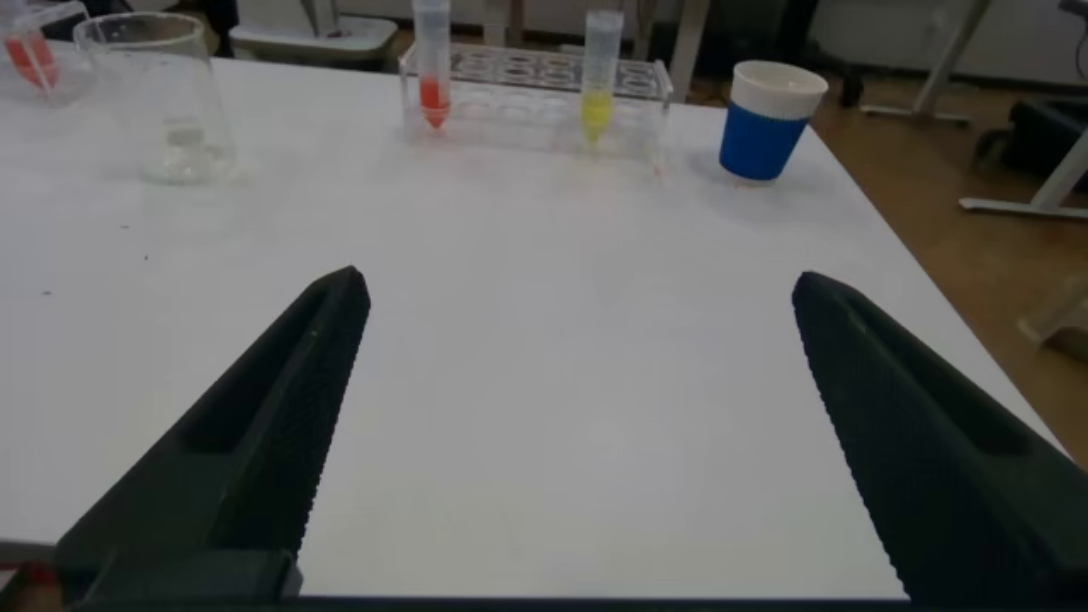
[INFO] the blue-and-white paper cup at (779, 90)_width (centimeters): 6.3
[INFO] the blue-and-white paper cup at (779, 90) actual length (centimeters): 10.0
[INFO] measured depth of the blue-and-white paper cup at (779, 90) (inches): 17.3
